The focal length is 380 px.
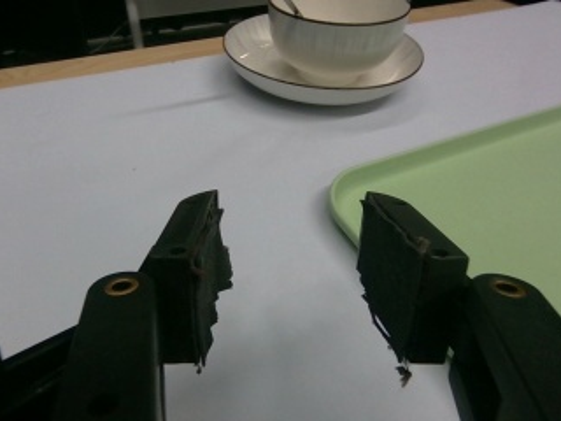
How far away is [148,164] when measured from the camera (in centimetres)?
25.8

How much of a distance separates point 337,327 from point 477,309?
0.117 meters

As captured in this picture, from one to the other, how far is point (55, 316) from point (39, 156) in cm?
13.9

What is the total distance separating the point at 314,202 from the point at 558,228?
144 mm

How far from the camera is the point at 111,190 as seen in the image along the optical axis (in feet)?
0.774

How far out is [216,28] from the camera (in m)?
2.022

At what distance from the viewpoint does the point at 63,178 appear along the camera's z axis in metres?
0.242

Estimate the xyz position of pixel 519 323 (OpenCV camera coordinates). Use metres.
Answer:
(0.038, 0.018, 0.063)

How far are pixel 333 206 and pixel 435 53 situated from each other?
1.007 ft

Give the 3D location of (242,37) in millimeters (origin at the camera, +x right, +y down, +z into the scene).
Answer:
(-38, -172, 374)

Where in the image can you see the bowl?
[335, 34]

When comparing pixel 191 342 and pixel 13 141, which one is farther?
pixel 13 141

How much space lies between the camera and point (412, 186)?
9.87 inches

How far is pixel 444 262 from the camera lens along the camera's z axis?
2.93 inches

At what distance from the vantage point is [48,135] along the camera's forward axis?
0.275m

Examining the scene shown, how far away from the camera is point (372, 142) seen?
0.293 m

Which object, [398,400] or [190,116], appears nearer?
[398,400]

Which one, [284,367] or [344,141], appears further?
[344,141]
